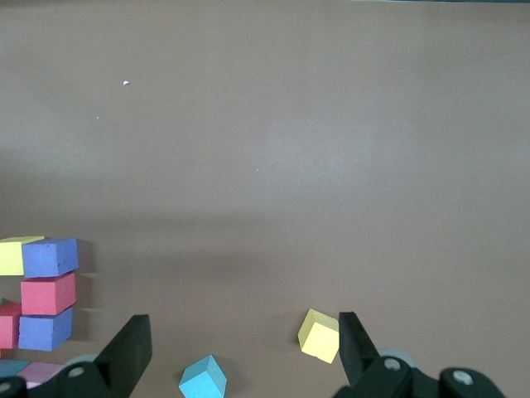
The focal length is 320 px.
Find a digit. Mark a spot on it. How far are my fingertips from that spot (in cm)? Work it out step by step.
Where the fingertips would meet: pixel (245, 317), depth ≈ 16.4 cm
Digit: pixel (46, 295), depth ≈ 55.9 cm
Ahead = object depth - fingertip depth = 55.9 - 16.4 = 39.5 cm
Right of the fingertips ≈ -37.7 cm
Down from the fingertips ≈ 10.8 cm
Distance = √(ahead² + right² + down²) = √(39.5² + (-37.7)² + 10.8²) = 55.7 cm
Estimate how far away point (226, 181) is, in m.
0.606
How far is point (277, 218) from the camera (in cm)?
61.0
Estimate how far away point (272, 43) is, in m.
0.589
